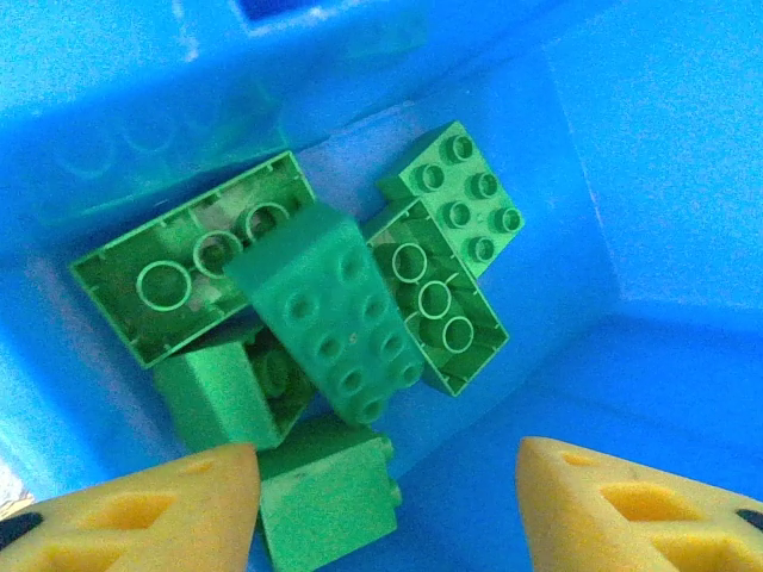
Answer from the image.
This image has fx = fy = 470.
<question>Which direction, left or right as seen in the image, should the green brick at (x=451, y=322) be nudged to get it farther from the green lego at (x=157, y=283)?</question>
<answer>right</answer>
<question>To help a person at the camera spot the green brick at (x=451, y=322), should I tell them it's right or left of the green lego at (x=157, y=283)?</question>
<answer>right</answer>
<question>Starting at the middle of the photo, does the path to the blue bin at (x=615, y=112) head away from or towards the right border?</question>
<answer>towards</answer>
